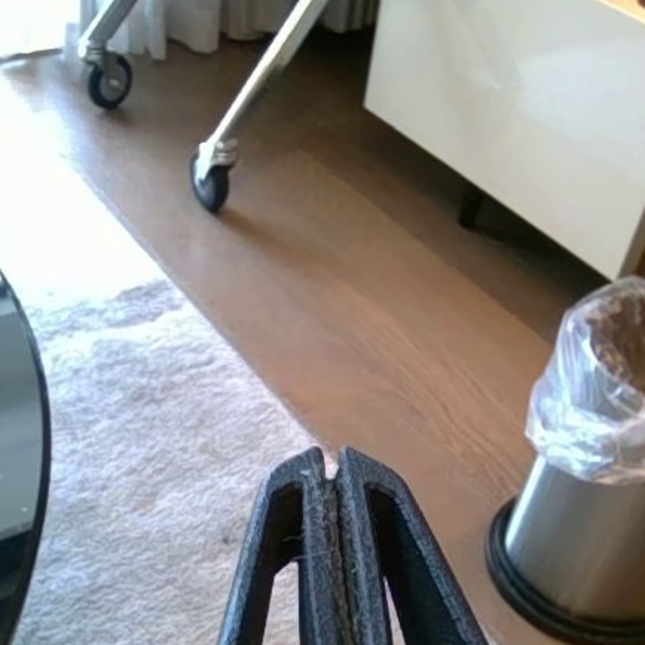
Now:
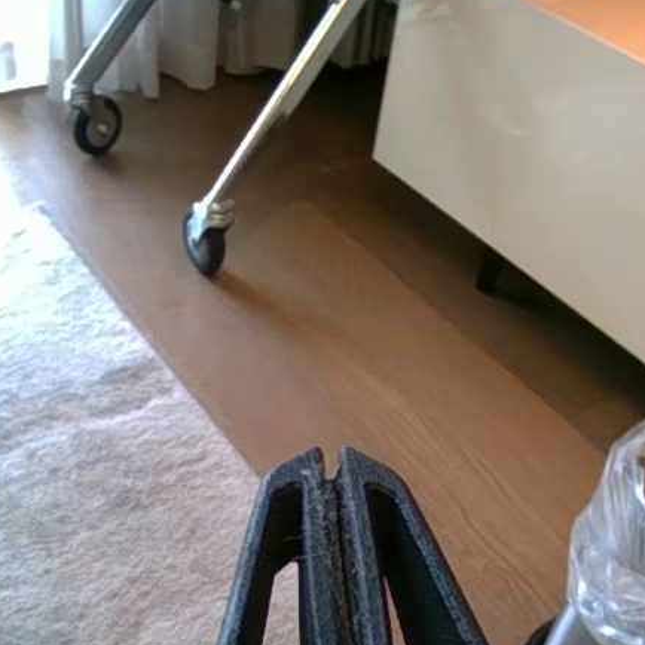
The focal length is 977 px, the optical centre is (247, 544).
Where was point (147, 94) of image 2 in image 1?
[155, 56]
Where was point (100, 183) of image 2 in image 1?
[112, 133]
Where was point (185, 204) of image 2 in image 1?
[191, 148]
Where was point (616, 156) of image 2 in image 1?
[581, 89]
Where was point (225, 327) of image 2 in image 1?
[229, 256]
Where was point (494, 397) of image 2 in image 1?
[474, 316]
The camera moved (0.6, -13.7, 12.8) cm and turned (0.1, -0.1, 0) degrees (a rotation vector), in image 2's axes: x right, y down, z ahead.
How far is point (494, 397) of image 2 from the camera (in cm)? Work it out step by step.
In image 1: (474, 316)
Lens distortion: small
Without the rotation = (474, 316) rotated by (-0.1, 0.1, 0) degrees = (476, 318)
Parallax in y = 318 - 397 = -79 px
Pixels from centre = 318 - 544 = -226 px
Depth = (focal length · move down - pixels from centre · move ahead) / parallax = (977 · (-13.7) - (-226) · 12.8) / (-79) = (-13384.9 - (-2892.8)) / (-79) = -10492.1 / (-79) = 132.8 cm
